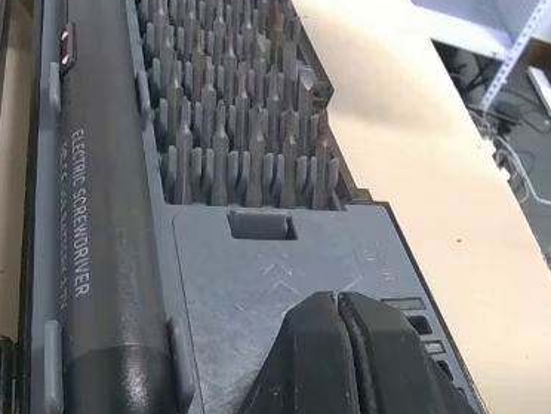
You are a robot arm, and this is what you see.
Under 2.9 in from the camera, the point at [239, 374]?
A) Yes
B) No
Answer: B) No
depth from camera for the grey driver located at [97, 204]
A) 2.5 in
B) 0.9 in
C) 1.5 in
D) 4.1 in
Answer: D) 4.1 in
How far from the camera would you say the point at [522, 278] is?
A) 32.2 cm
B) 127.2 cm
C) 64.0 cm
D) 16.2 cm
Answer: D) 16.2 cm
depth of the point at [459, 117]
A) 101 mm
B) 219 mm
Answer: B) 219 mm
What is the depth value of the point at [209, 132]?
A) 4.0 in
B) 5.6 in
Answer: B) 5.6 in
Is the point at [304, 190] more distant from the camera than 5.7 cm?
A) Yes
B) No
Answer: A) Yes
